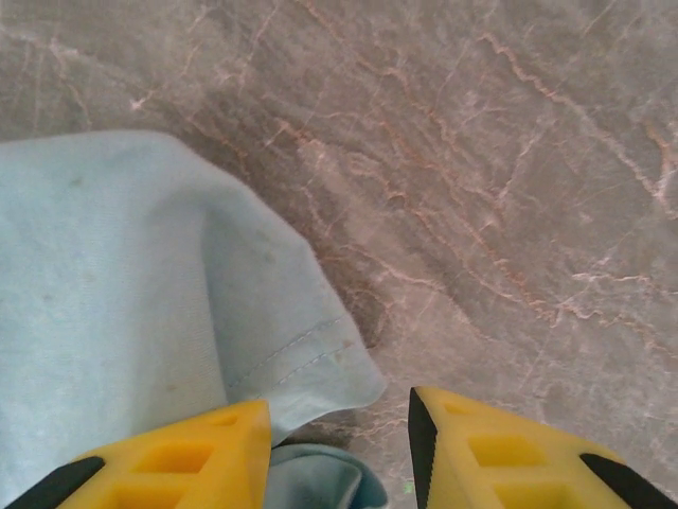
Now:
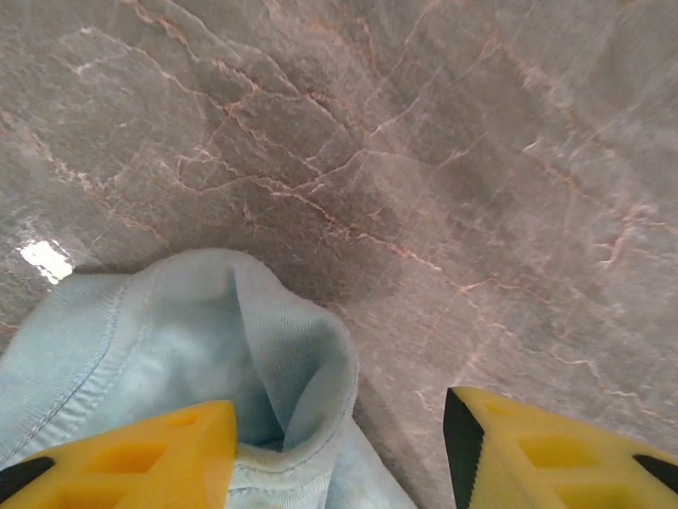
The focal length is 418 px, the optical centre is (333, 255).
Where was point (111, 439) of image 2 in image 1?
on the gripper
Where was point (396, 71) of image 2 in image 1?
out of view
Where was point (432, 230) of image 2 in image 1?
out of view
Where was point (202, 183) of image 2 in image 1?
out of view
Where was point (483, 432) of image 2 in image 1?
on the gripper
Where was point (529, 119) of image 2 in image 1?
out of view
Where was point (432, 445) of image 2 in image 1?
out of view
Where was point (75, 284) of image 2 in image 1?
out of view
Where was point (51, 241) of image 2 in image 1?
out of view
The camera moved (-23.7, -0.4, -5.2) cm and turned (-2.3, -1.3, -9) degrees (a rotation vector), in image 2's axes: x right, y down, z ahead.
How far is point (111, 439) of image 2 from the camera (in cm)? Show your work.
Match in image 1: it moves with the camera, so can't triangulate
Depth: about 7.2 cm
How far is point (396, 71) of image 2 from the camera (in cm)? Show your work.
Match in image 1: out of view, so can't triangulate
Depth: about 10.4 cm
